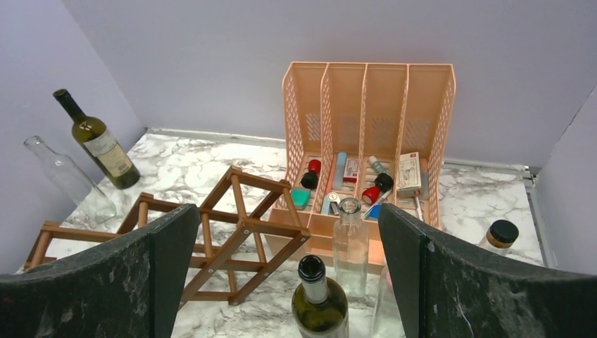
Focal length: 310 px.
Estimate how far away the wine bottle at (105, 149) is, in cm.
73.5
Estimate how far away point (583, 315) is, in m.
0.046
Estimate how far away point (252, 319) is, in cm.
57.0
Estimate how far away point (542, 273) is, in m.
0.061
